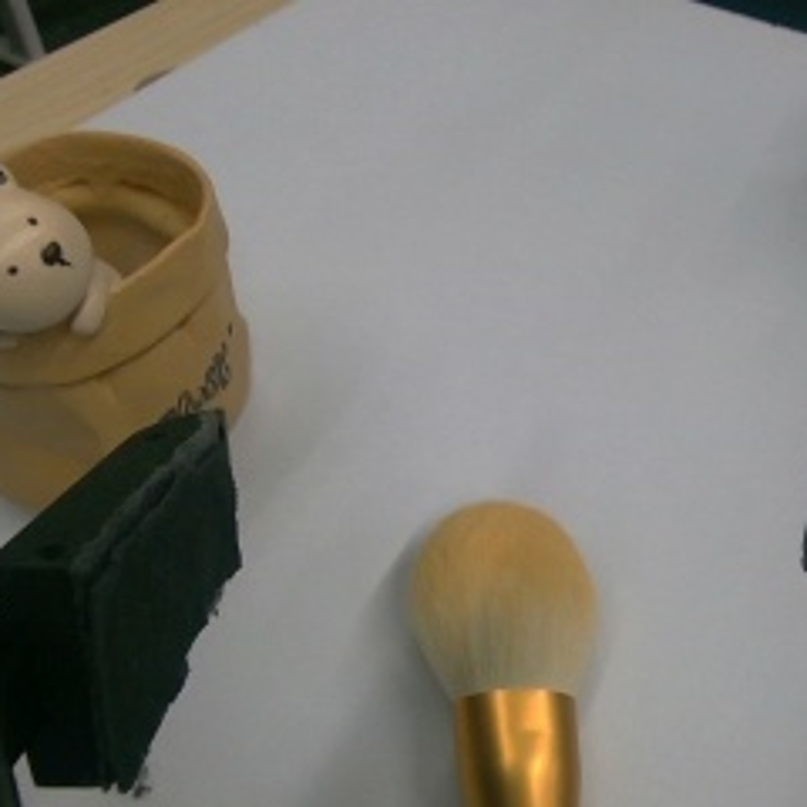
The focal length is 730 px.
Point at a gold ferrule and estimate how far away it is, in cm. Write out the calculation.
Position in the image: (519, 751)
Endpoints: (458, 748), (576, 748)
Size in pixels = 576 - 458 = 118 px
Physical size ≈ 2.7 cm
Distance from the camera = focal length × physical size / size in pixels = 730 × 2.7 / 118 = 16.7 cm
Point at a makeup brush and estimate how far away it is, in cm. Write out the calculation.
Position in the image: (502, 590)
Endpoints: (425, 654), (590, 654)
Size in pixels = 590 - 425 = 165 px
Physical size ≈ 4.0 cm
Distance from the camera = focal length × physical size / size in pixels = 730 × 4.0 / 165 = 17.7 cm
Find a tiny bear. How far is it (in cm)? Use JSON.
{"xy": [25, 277], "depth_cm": 13.8}
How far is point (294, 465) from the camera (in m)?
0.23
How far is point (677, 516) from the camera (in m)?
0.23
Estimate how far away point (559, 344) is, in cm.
27.3
